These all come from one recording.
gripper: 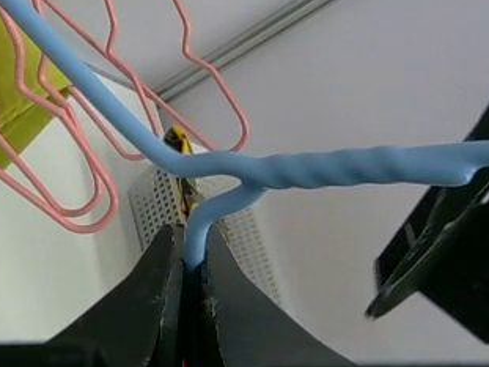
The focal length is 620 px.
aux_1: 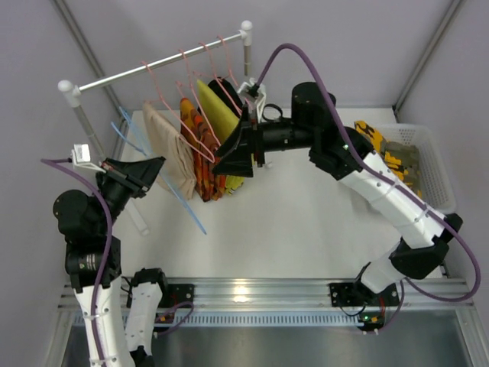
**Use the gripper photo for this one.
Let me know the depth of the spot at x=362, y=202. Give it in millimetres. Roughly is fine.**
around 1006 mm

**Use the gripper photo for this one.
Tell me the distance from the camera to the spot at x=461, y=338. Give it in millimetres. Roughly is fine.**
around 910 mm

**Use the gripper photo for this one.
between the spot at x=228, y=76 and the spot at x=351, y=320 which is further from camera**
the spot at x=228, y=76

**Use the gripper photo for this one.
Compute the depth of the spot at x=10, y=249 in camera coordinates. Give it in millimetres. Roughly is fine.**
around 667 mm

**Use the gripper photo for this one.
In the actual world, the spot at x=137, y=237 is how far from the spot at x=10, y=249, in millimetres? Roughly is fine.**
around 254 mm

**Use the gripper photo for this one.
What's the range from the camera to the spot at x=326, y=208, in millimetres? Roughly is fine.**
around 1029 mm

